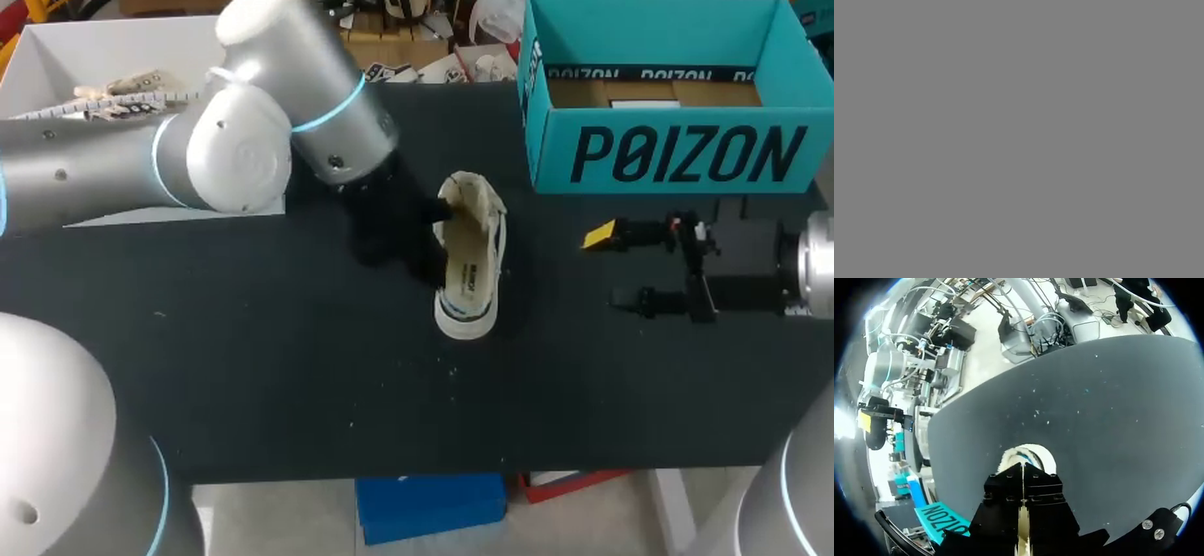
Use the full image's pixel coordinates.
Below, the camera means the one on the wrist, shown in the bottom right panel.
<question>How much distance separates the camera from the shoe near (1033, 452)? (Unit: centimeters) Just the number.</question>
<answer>14.6</answer>
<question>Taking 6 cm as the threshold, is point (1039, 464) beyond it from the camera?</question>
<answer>yes</answer>
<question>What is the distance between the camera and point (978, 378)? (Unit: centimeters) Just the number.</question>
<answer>140.3</answer>
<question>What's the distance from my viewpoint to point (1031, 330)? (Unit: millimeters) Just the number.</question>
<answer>687</answer>
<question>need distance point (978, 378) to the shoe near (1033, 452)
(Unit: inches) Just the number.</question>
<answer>58.4</answer>
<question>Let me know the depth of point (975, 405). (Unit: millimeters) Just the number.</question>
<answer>278</answer>
